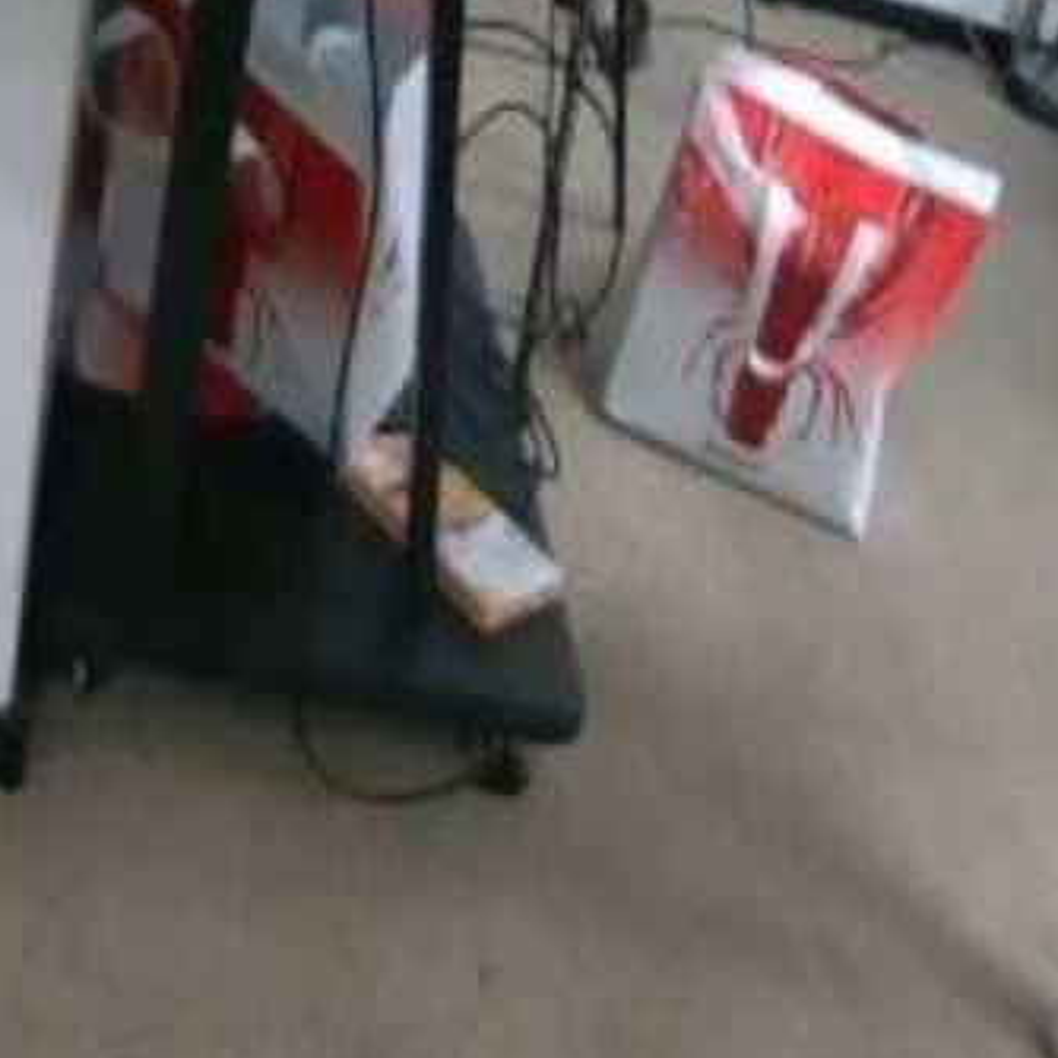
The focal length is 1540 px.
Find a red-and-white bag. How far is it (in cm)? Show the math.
Pixel: (806, 242)
Opposite edges: (651, 226), (923, 339)
Apparent size = sqrt((923 - 651)^2 + (339 - 226)^2) = 295 px
Physical size ≈ 26.7 cm
Depth = focal length * physical size / apparent size = 1540 * 26.7 / 295 = 139.4 cm
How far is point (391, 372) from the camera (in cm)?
110.3
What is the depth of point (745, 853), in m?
1.17
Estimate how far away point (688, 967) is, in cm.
106.7
